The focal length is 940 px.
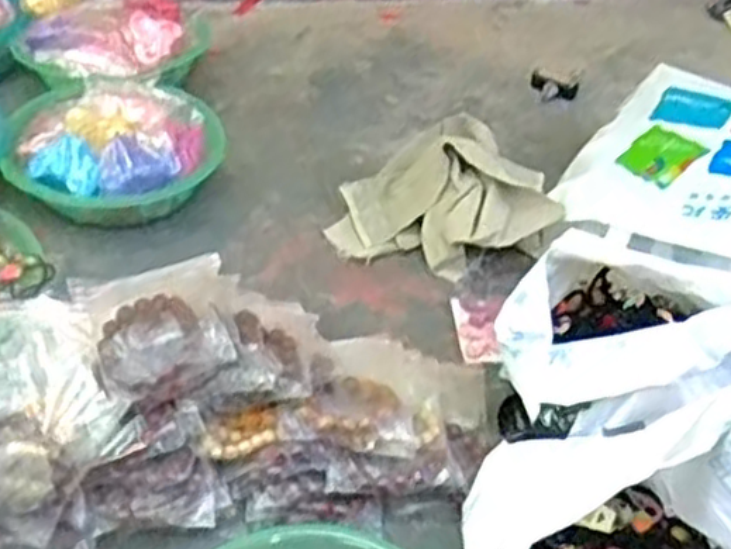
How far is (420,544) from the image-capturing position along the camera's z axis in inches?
31.28

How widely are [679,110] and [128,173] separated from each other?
2.165 feet

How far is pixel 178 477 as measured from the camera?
0.760m

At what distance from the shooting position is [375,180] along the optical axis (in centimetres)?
112.5

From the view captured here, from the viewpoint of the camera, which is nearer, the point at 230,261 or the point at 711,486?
the point at 711,486

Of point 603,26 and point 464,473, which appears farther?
point 603,26

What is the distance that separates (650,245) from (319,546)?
50.0 centimetres

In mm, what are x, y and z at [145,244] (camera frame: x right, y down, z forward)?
(-240, -33, 1041)

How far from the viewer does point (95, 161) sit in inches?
40.16

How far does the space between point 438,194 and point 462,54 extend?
1.440 feet

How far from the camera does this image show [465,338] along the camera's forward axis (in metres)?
0.976

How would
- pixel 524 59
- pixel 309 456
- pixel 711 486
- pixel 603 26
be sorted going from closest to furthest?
pixel 711 486
pixel 309 456
pixel 524 59
pixel 603 26

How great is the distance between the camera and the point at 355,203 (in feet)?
3.661

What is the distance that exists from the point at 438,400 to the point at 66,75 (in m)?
0.633

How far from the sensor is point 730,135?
42.53 inches

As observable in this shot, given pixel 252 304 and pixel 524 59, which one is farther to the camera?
pixel 524 59

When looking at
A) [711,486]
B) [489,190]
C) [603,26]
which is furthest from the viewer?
[603,26]

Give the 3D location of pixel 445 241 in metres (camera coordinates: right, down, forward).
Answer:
(0.089, -0.037, 1.038)

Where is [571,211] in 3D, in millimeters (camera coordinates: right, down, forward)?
(228, -69, 1028)

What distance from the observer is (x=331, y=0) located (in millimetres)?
1554

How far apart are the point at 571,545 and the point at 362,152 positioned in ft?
2.079

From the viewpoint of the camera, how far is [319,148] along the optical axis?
4.006 ft

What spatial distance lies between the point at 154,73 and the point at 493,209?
1.502 feet
